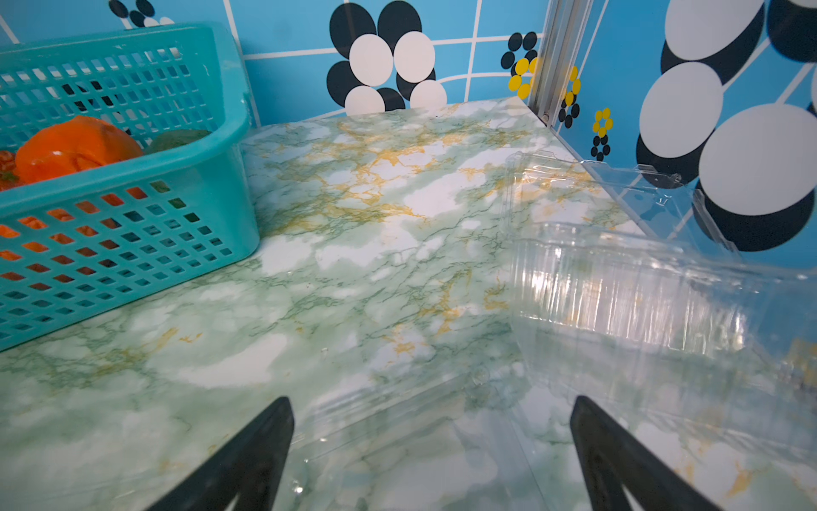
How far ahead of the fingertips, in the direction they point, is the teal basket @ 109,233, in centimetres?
Around 8.7 cm to go.
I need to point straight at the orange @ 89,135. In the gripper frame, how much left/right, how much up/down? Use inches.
The sideways and vertical offset from the gripper's axis to the orange @ 89,135 is 10.8 in to the left and 2.4 in up.
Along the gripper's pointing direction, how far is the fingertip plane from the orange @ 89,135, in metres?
About 0.182 m.
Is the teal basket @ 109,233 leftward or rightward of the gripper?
My answer: left.
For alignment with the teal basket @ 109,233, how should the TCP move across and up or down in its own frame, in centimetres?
Shift 18.2 cm to the left and 2.3 cm up.
